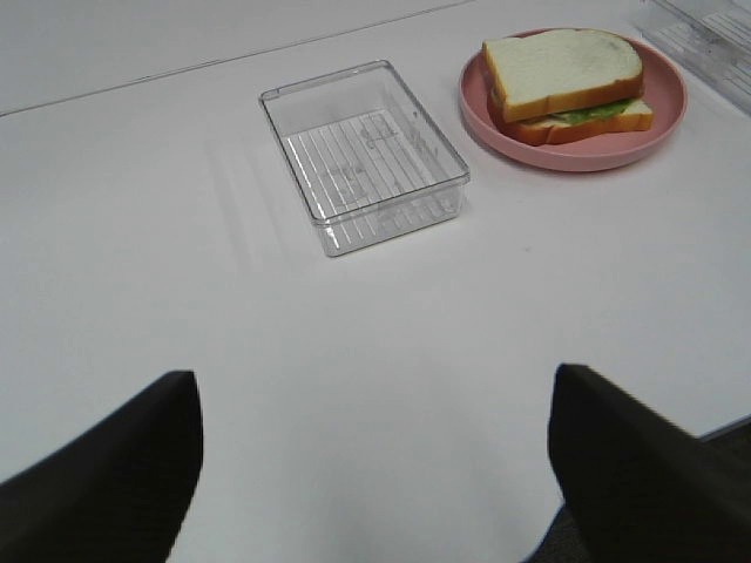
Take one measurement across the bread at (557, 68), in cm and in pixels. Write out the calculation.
True size ~ 13.7 cm
Opposite edges: (493, 82), (636, 53)
Size in pixels = sqrt((636 - 493)**2 + (82 - 53)**2) = 146 px
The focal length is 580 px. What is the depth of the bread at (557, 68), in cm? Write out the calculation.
Distance from the camera = focal length * true size / size in pixels = 580 * 13.7 / 146 = 54.4 cm
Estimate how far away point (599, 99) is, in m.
0.529
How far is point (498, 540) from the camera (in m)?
0.326
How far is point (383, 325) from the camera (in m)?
0.428
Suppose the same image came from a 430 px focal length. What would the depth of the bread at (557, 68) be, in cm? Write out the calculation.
Distance from the camera = focal length * true size / size in pixels = 430 * 13.7 / 146 = 40.3 cm
